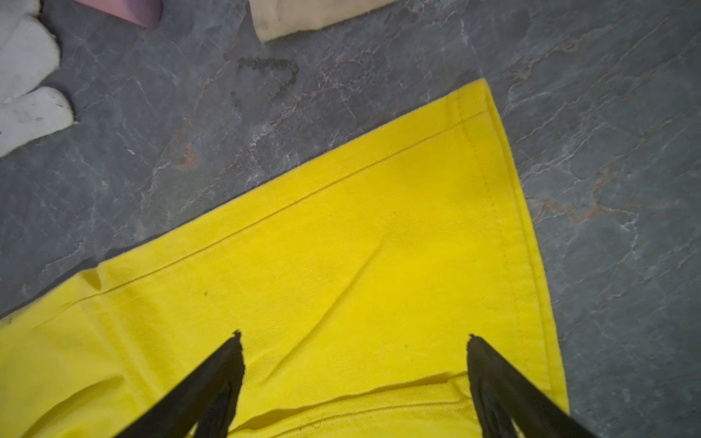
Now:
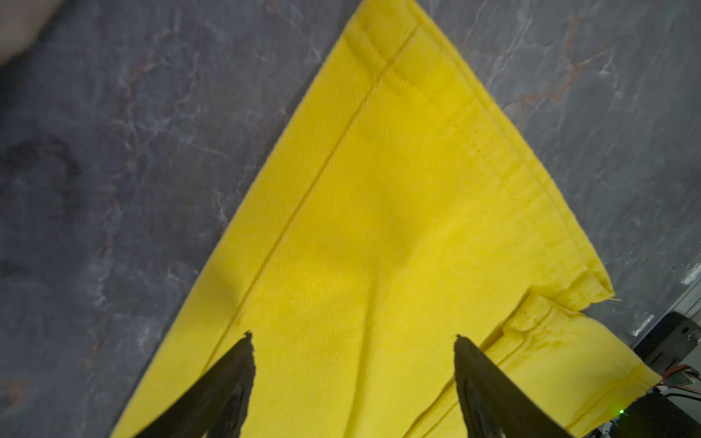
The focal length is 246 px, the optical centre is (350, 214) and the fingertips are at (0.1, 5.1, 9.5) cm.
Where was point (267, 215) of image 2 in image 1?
[351, 159]
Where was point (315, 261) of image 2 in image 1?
[356, 204]
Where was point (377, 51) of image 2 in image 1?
[458, 112]
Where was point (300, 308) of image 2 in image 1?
[330, 227]
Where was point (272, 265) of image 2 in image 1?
[335, 187]
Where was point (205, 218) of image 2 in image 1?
[323, 139]
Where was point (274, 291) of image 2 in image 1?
[325, 204]
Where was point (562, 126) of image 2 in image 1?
[571, 244]
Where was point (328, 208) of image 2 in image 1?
[383, 179]
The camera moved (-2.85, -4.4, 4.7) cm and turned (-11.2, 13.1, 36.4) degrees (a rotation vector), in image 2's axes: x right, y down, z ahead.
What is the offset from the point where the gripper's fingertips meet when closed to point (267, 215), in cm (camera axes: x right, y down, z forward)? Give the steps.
Match in image 1: (351, 159)
Lens distortion: small, but non-square pixels can throw off triangulation
Depth ≈ 9.6 cm
Right of the camera = (x - centre x) * depth / focal length = (267 - 350) * 9.6 / 246 = -3.2 cm
Down from the camera = (y - centre y) * depth / focal length = (215 - 214) * 9.6 / 246 = 0.0 cm
From the fingertips = (right, down, depth) - fingertips = (-3.2, 0.0, 9.6) - (0.1, 5.1, 9.5) = (-3.3, -5.1, 0.1) cm
Is that point where the fingertips would close? no
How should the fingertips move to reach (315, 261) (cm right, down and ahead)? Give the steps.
Match in image 1: (356, 204)
Lens distortion: small
Without the rotation = (356, 204) rotated by (11.2, -13.1, -36.4) degrees = (279, 173)
Parallax in y = 173 - 261 = -88 px
Pixels from centre = 173 - 214 = -41 px
Depth = (focal length * move down - pixels from centre * move ahead) / parallax = (246 * (-4.4) - (-41) * 4.7) / (-88) = (-1082.4 - (-192.7)) / (-88) = -889.7 / (-88) = 10.1 cm
Right of the camera = (x - centre x) * depth / focal length = (315 - 350) * 10.1 / 246 = -1.4 cm
Down from the camera = (y - centre y) * depth / focal length = (261 - 214) * 10.1 / 246 = 1.9 cm
From the fingertips = (right, down, depth) - fingertips = (-1.4, 1.9, 10.1) - (0.1, 5.1, 9.5) = (-1.5, -3.2, 0.6) cm
Is that point where the fingertips would close? no
